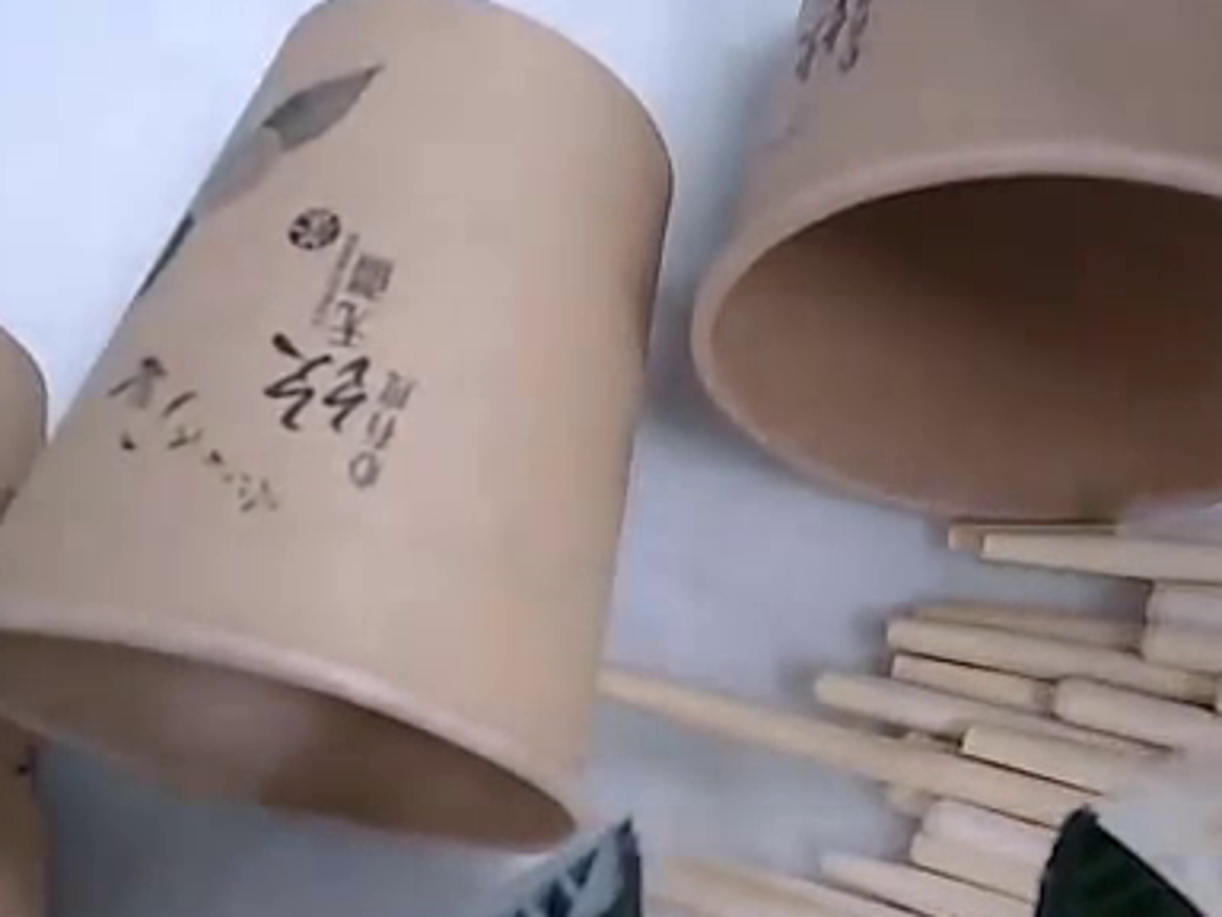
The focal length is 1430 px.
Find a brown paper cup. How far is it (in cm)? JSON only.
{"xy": [297, 571], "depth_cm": 13.2}
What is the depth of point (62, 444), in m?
0.147
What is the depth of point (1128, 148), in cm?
12.6
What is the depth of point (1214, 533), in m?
0.184
